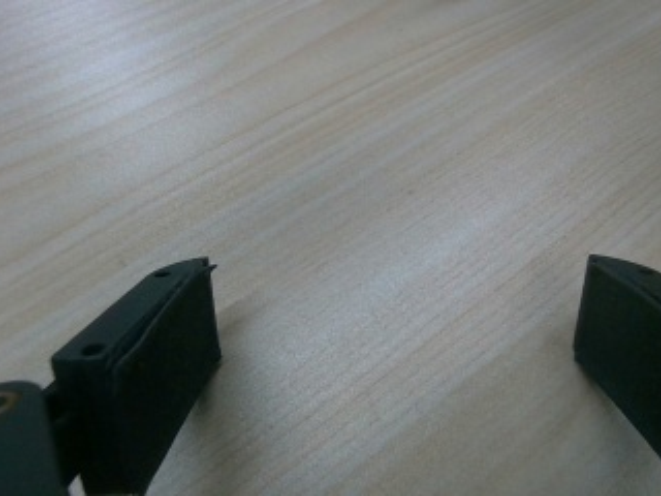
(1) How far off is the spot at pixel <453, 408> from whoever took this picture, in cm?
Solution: 9.4 cm
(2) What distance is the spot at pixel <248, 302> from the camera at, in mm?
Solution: 108 mm
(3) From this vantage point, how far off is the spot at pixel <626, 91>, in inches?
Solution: 5.4 in
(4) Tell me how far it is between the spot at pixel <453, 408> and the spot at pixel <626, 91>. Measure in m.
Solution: 0.117 m
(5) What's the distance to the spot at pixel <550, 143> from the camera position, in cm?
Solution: 12.8 cm
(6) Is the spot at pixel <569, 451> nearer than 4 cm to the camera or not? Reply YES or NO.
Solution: NO
